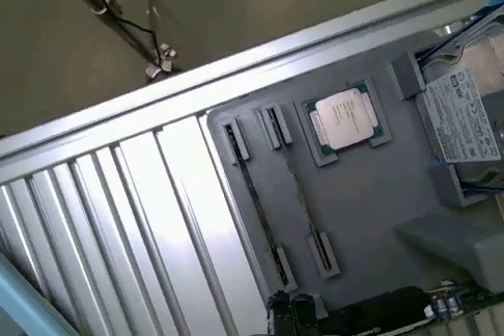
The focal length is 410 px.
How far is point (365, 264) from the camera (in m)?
0.341
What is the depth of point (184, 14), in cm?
118.5
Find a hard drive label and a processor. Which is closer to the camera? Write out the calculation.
Hard drive label: at (464, 117), depth: about 26.8 cm
Processor: at (346, 122), depth: about 32.8 cm
Comparison: 26.8 < 32.8
Answer: hard drive label
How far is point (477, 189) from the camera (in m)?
0.298
